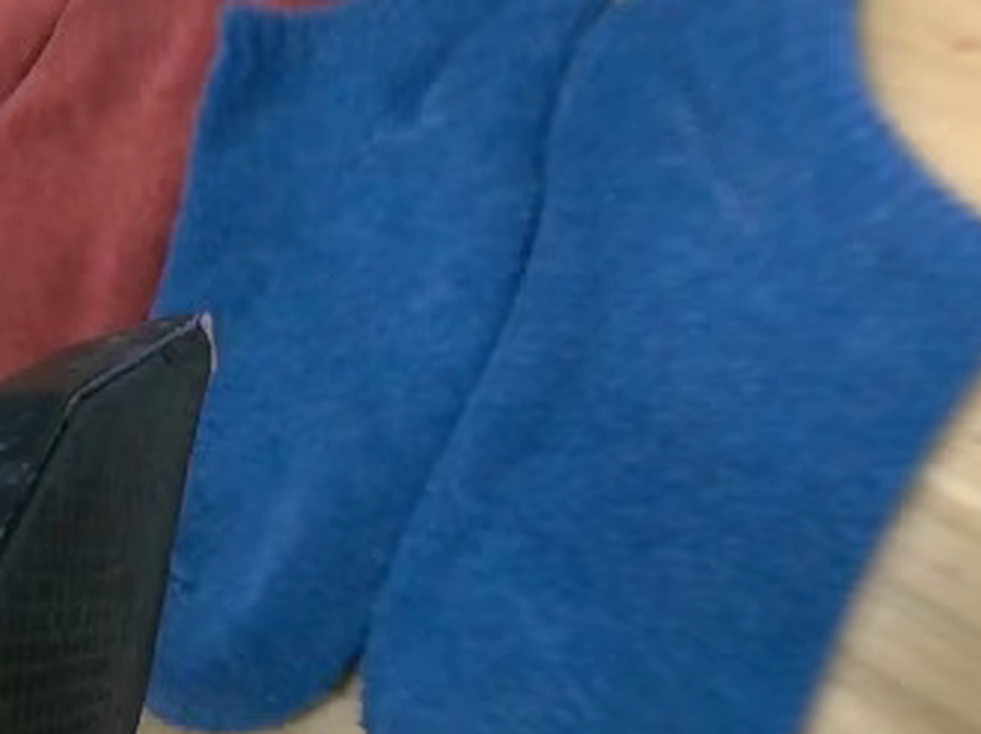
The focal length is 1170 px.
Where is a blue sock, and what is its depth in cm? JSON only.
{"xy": [753, 316], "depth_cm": 20.7}
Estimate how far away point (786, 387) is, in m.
0.202
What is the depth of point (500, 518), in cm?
20.9
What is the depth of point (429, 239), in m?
0.231
